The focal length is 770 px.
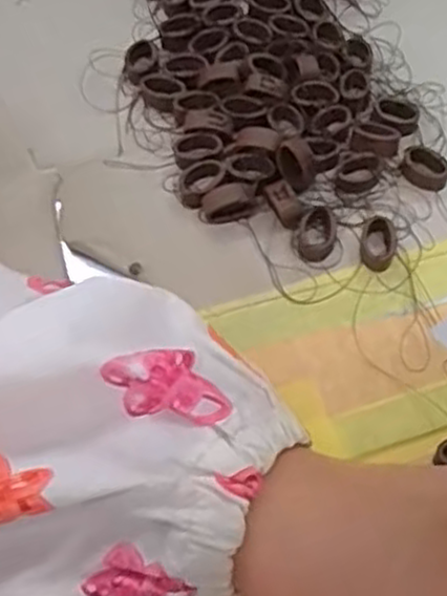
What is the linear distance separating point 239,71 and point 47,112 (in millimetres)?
87

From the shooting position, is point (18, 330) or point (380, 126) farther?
point (380, 126)

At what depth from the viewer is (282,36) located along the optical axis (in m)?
0.354

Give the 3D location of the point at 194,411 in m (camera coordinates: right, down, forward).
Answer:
(-0.007, 0.030, 0.211)

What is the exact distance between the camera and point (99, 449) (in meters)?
0.213

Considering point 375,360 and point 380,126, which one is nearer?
point 375,360

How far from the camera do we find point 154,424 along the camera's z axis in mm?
213

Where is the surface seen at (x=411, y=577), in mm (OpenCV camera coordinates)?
(47, 69, 193)

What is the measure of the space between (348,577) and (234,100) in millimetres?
209

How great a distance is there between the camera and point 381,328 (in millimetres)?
288

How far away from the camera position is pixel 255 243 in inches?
12.21

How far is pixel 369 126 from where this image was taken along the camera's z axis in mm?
324

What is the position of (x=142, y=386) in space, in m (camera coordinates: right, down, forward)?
(-0.021, 0.023, 0.212)

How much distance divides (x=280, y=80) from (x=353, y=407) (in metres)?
0.150

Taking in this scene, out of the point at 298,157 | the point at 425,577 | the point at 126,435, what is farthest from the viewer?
the point at 298,157

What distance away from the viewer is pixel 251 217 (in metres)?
0.314

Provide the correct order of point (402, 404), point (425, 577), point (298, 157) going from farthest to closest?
1. point (298, 157)
2. point (402, 404)
3. point (425, 577)

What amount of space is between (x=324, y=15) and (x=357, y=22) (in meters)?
0.018

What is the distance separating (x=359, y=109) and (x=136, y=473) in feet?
0.646

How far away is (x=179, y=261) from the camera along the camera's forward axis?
31.3 centimetres

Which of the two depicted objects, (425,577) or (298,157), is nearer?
(425,577)

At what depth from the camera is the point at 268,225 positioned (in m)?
0.312
